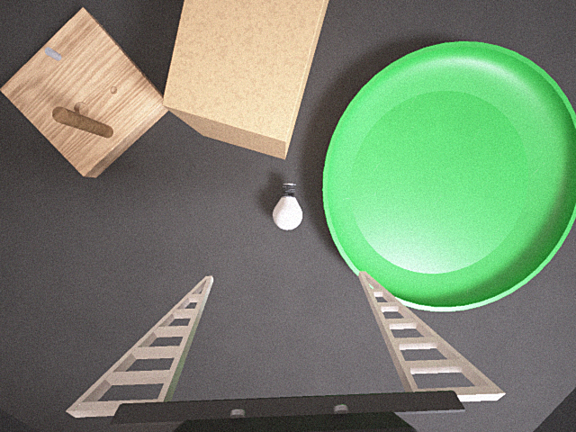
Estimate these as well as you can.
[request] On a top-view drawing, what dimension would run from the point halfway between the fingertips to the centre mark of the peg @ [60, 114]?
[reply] 21 cm
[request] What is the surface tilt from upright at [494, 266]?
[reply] 70 degrees
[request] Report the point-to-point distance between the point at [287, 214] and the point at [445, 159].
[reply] 18 cm
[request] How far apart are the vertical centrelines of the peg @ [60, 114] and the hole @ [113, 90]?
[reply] 4 cm
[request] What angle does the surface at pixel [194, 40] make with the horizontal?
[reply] 0 degrees
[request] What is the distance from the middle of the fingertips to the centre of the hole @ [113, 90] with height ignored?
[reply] 22 cm
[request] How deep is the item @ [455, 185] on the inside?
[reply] 2 cm
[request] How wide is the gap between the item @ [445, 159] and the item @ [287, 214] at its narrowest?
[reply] 2 cm
